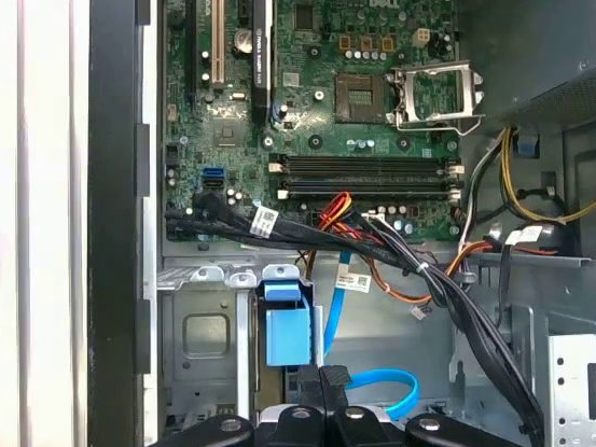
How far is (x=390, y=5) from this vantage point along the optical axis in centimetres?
36.1

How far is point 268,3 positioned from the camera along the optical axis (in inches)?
10.92

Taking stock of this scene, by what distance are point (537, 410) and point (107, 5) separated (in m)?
0.301

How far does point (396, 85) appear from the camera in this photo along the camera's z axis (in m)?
0.355

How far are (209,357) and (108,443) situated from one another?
17.3cm

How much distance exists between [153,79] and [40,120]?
20.7 cm

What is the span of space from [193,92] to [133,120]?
160 millimetres

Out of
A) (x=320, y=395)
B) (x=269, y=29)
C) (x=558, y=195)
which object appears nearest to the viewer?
(x=320, y=395)

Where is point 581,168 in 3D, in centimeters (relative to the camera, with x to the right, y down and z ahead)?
(24.7, -4.8, 37.2)

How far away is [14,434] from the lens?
327mm

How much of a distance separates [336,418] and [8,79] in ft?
1.201

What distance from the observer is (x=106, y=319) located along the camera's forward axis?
17.4 centimetres

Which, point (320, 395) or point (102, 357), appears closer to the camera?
point (320, 395)

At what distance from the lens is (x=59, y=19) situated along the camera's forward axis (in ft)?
1.115

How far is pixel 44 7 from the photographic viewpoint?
13.33 inches

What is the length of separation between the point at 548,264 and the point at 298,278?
0.516 ft

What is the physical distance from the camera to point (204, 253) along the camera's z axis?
1.121 ft

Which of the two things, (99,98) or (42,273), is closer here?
(99,98)

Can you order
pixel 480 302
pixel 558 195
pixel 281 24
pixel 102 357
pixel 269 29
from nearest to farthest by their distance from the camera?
pixel 102 357 < pixel 269 29 < pixel 480 302 < pixel 281 24 < pixel 558 195

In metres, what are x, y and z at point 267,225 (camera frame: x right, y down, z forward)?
(-0.019, 0.001, 0.268)

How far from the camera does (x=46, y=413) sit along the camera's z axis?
13.04 inches

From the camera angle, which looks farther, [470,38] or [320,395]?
[470,38]

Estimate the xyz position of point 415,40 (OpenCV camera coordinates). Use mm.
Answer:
(98, -154, 357)
